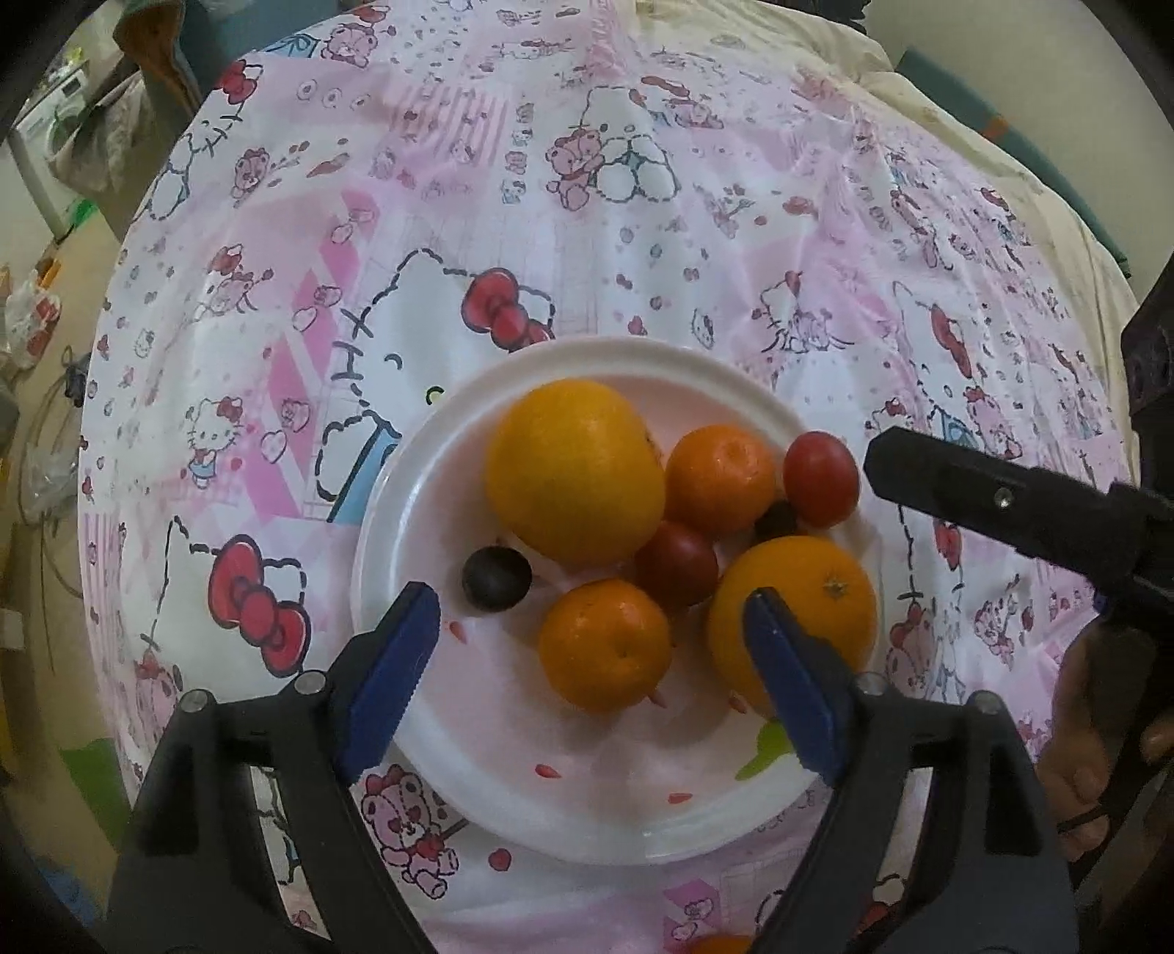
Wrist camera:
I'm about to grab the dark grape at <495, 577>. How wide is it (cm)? 2.4 cm
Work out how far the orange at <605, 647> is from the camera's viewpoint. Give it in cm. 12.6 cm
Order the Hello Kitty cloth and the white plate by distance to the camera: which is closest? the white plate
